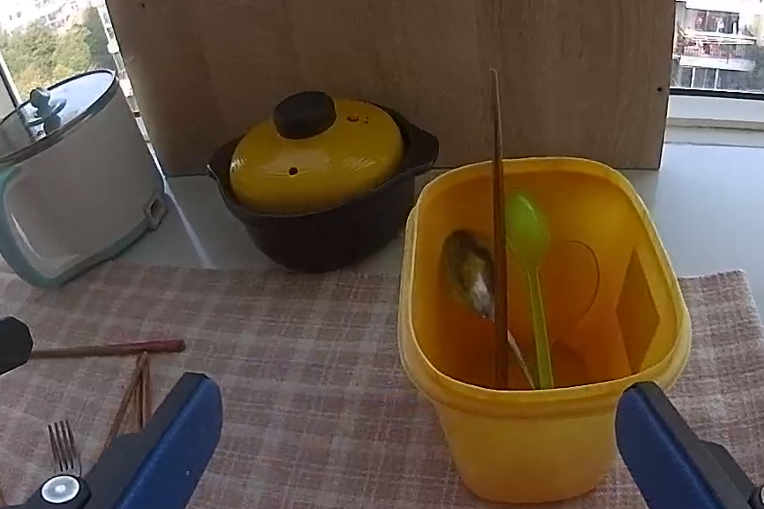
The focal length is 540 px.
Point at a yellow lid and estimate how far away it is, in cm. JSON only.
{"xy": [318, 154], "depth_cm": 39.9}
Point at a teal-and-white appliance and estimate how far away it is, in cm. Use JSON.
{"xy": [72, 186], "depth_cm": 43.2}
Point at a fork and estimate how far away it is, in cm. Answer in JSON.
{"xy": [63, 441], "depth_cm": 33.4}
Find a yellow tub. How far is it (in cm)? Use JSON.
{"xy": [617, 322], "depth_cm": 28.3}
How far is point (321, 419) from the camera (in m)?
0.34
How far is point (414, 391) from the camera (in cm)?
34.6
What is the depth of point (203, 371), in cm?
37.7
